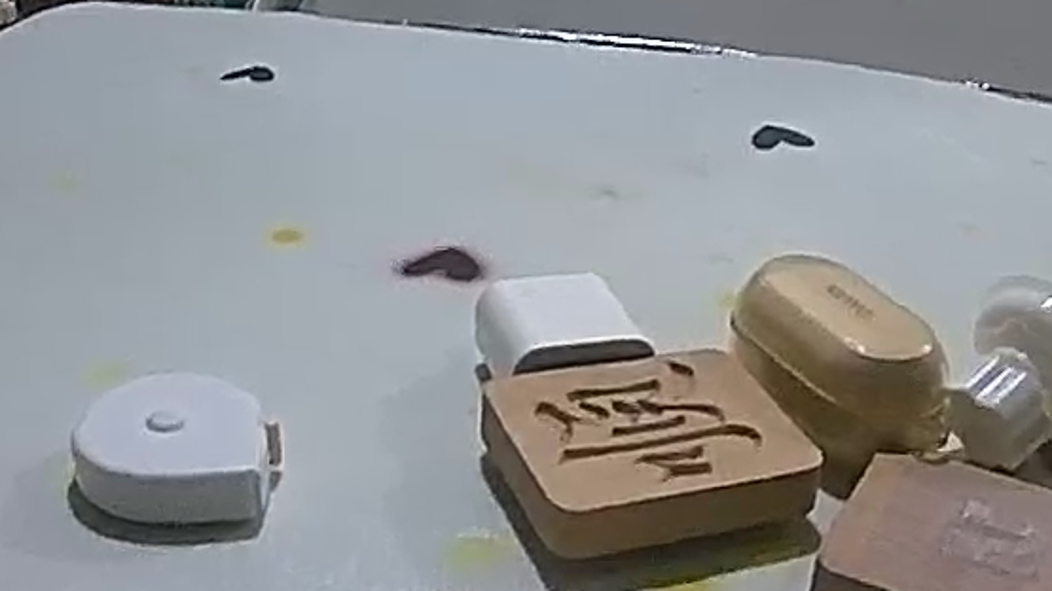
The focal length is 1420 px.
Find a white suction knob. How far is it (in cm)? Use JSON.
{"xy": [1035, 379], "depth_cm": 36.7}
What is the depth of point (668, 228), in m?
0.518
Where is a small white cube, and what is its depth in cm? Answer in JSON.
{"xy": [558, 322], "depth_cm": 39.9}
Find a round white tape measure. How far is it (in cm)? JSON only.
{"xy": [167, 451], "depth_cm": 35.4}
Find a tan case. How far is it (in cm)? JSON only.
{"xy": [840, 343], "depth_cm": 37.0}
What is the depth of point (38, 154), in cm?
57.6
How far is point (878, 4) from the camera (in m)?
1.218
